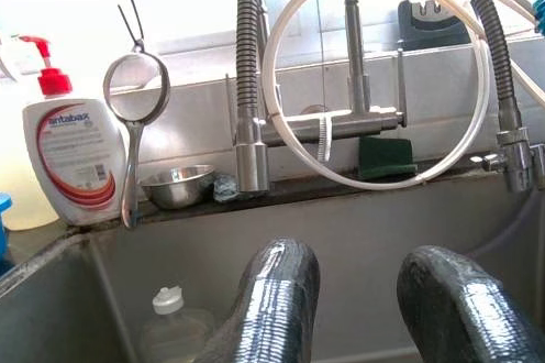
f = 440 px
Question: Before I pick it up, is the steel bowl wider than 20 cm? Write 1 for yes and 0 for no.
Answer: 0

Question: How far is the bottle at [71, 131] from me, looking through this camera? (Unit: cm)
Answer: 44.5 cm

